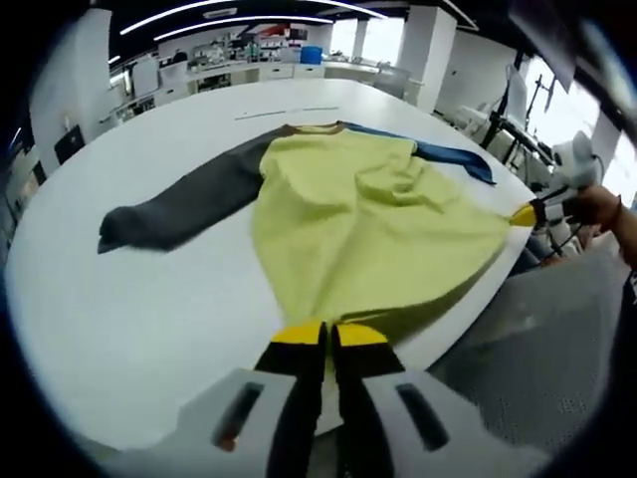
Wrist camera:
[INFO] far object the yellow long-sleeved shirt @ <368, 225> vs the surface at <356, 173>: surface at <356, 173>
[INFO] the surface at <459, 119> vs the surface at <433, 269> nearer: surface at <433, 269>
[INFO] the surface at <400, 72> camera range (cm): 210.3
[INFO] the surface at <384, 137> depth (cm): 38.8
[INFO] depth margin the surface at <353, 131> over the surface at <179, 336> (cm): 27.1
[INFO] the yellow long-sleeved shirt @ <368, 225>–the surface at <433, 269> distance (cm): 8.4
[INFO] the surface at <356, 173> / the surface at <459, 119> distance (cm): 319.6
